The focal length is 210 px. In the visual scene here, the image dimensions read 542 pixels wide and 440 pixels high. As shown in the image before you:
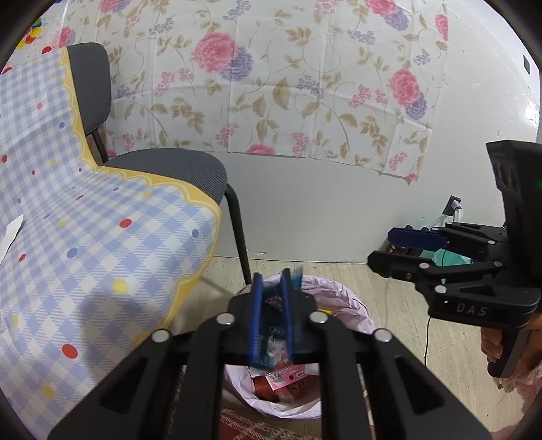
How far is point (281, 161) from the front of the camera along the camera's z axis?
1.777 ft

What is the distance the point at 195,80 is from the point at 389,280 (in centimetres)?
96.1

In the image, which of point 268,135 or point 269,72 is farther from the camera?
point 268,135

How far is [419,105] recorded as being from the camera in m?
0.405

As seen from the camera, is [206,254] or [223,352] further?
[206,254]

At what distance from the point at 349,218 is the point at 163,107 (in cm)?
65.9

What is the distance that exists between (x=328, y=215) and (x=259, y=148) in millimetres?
304

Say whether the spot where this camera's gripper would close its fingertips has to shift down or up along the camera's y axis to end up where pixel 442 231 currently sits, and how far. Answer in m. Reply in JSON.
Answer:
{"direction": "up", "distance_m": 0.032}

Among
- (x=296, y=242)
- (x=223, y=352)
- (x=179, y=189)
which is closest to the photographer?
(x=223, y=352)

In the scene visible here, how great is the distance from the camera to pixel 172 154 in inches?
12.98

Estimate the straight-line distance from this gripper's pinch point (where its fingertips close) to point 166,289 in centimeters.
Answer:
11.6

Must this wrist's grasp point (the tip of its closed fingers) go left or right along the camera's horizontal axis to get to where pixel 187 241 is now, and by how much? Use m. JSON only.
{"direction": "left", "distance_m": 0.087}

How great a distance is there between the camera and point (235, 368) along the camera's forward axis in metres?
0.247

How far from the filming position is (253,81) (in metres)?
0.405

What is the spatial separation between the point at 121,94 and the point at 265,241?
2.225 feet

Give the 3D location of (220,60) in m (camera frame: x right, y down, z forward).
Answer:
(-0.118, -0.399, 0.365)

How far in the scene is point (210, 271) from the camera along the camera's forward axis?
28.50 inches

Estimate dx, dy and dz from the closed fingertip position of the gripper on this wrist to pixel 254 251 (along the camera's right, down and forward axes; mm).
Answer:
(-57, 51, 630)

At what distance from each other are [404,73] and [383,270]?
568mm

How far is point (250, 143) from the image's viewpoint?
20.01 inches

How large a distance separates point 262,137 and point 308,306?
492 mm

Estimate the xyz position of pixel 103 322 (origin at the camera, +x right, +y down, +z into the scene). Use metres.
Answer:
(-0.138, 0.078, 0.118)

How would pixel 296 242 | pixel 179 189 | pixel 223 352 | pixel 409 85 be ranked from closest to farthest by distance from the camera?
pixel 223 352, pixel 179 189, pixel 409 85, pixel 296 242

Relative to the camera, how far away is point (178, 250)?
19.6 cm

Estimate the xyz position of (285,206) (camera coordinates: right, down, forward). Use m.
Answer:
(0.044, -0.067, 0.635)

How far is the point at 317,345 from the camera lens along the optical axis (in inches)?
2.63

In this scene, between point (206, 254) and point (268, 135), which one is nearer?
point (206, 254)
